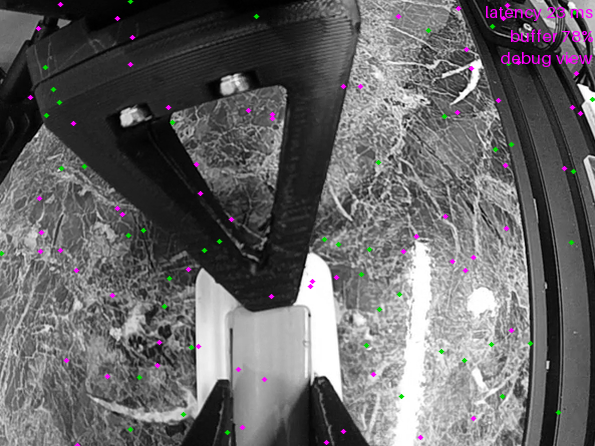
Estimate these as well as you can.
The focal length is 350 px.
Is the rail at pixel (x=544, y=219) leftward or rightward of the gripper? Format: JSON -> {"estimate": "right"}
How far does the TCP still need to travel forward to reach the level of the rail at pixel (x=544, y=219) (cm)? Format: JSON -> {"estimate_cm": 5.6}
